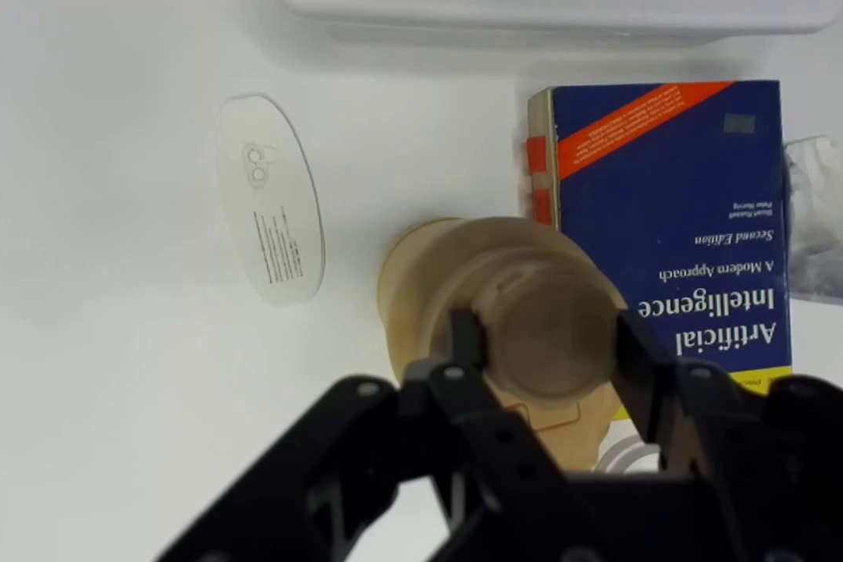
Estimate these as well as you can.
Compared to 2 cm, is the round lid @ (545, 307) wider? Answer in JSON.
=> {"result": true}
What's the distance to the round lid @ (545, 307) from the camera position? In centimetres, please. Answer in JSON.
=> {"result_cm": 15.9}
